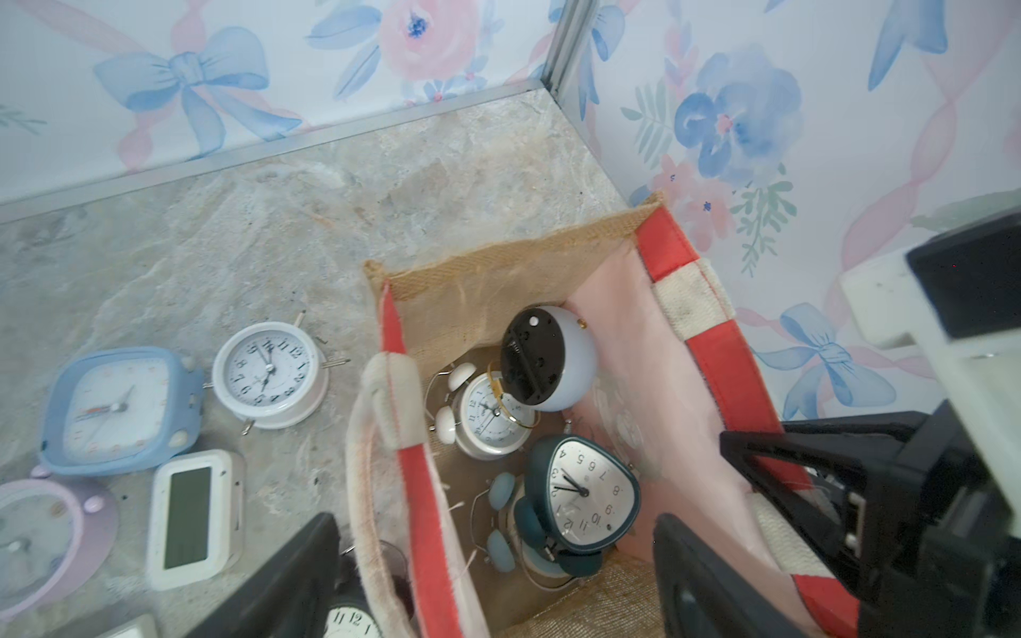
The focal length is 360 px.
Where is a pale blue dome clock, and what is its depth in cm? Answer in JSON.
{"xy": [564, 359], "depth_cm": 28.6}
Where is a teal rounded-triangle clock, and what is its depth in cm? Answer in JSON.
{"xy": [583, 492], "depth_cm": 28.9}
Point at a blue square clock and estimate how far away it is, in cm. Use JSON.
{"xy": [118, 408], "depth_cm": 28.2}
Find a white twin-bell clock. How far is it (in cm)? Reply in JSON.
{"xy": [485, 420], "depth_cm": 35.0}
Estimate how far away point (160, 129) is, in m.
0.385
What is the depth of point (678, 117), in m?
0.498
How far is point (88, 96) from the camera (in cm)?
33.4
